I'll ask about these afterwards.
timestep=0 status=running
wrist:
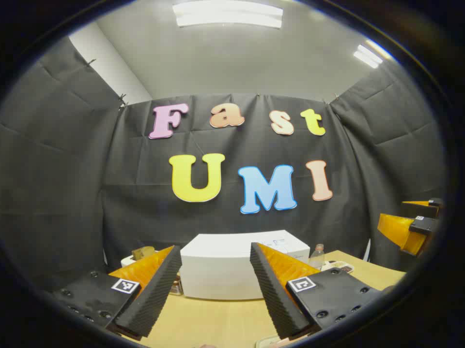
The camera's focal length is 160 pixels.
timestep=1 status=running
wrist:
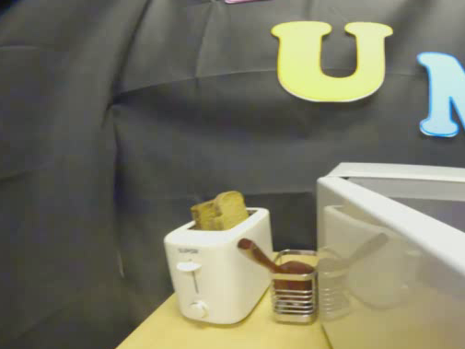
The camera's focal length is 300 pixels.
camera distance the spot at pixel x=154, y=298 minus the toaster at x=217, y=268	493 mm.
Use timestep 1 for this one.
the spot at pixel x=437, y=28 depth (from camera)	676 mm.
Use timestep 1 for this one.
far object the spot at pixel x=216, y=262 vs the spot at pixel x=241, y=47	The spot at pixel x=241, y=47.
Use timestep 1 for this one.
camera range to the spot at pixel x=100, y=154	820 mm.
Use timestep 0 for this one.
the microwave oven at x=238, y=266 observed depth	403 mm.
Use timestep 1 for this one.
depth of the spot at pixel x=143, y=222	896 mm.
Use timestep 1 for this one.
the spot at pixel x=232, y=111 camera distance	835 mm.
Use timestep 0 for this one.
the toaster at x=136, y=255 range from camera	462 mm.
